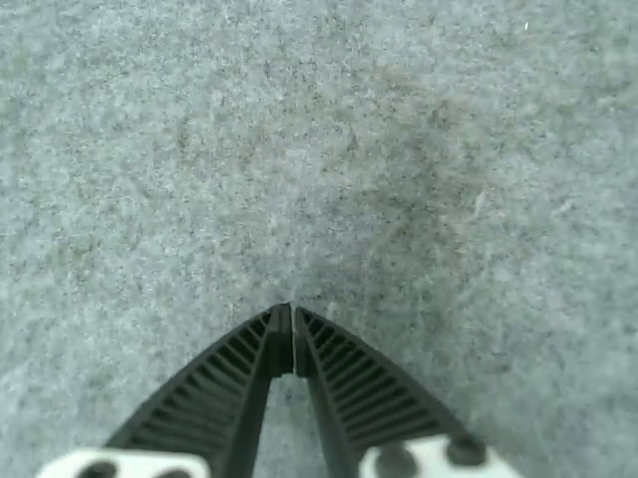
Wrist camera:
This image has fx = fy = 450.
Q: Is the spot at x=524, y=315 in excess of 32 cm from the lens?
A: No.
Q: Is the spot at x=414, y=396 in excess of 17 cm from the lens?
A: No.
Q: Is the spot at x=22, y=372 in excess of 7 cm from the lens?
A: Yes.
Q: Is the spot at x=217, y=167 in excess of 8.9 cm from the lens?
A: Yes.
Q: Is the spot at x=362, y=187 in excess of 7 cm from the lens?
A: Yes.
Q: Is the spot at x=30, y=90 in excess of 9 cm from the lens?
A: Yes.
